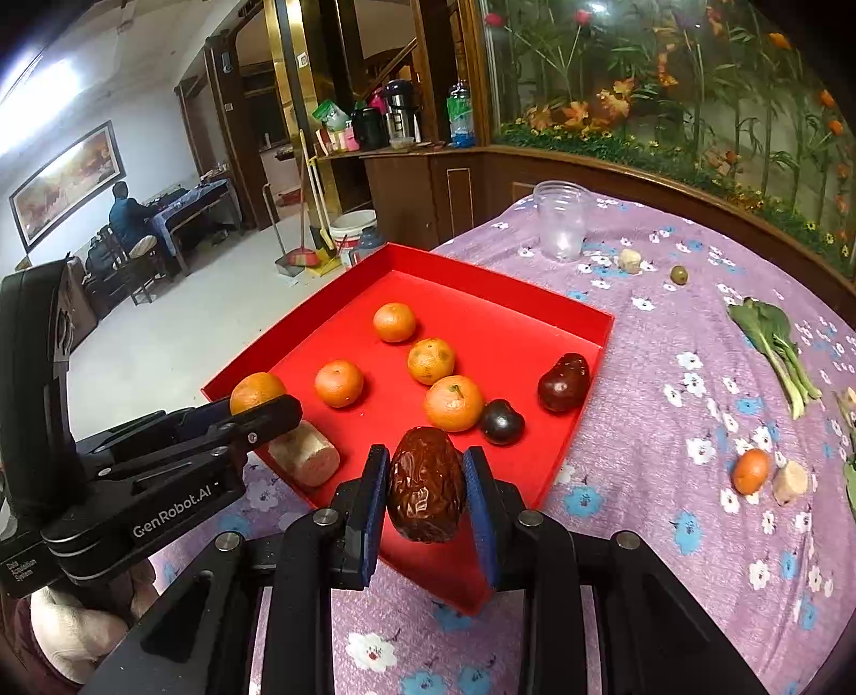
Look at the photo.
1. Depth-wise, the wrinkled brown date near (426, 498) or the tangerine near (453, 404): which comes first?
The wrinkled brown date is nearer the lens.
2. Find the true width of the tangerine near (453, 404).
About 36 millimeters.
